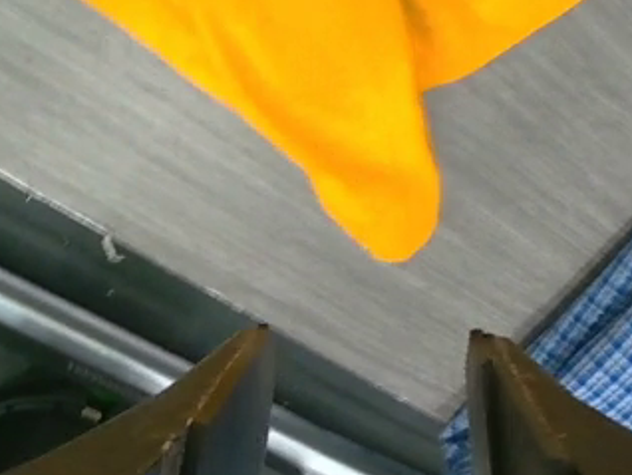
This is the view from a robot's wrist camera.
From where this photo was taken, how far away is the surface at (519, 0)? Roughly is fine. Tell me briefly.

227 mm from the camera.

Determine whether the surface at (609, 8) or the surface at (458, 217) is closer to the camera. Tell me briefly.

Pretty sure it's the surface at (609, 8).

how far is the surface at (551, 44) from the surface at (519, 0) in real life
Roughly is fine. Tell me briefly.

That's roughly 21 mm.

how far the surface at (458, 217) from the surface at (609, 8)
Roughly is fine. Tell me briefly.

Roughly 85 mm.

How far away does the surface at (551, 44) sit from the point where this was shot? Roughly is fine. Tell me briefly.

That's 240 mm.

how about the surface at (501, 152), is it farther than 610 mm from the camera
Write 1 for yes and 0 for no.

0

